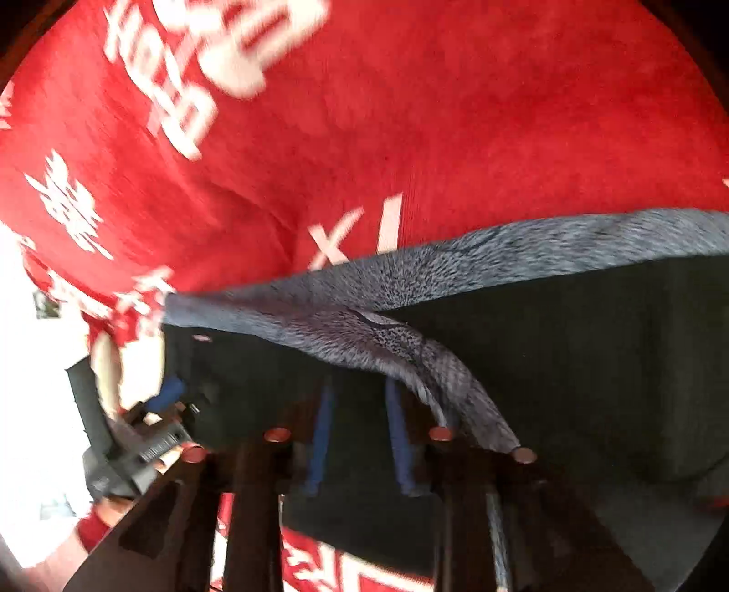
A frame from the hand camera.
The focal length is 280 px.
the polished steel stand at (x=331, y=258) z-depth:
polished steel stand not found
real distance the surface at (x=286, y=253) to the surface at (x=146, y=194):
7.0 inches
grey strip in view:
yes
